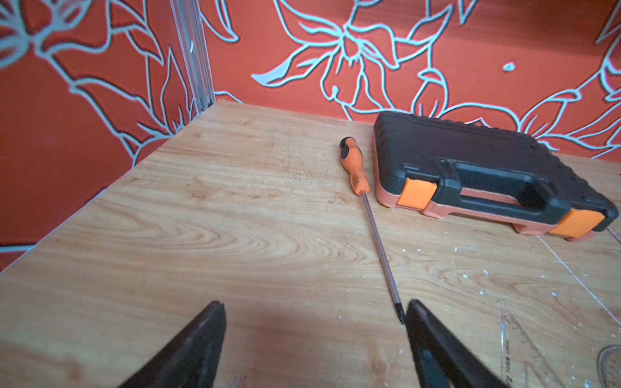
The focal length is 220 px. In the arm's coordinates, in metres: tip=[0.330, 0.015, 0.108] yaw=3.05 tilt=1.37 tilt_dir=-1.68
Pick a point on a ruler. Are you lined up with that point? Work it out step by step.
Ruler: pixel (527, 369)
Where the gripper would land, going straight down: (302, 374)
Gap right in the image ≈ 0.174 m
Gap up in the image ≈ 0.007 m
Image right, in the arm's axes = (cos(yaw), sin(yaw)) = (cos(3.05), sin(3.05)) = (-0.996, 0.091)
Image up, in the arm's axes = (-sin(yaw), cos(yaw)) = (-0.091, -0.996)
Move = gap right × image right + gap up × image up = 0.174 × (-0.996, 0.091) + 0.007 × (-0.091, -0.996) = (-0.174, 0.009) m
Target = tip + move = (0.330, 0.015) + (-0.174, 0.009) = (0.156, 0.024) m
Length of the move = √((-0.174)² + 0.009²) = 0.174 m
Lined up (within 0.02 m)? 0.174 ≥ 0.02, so no
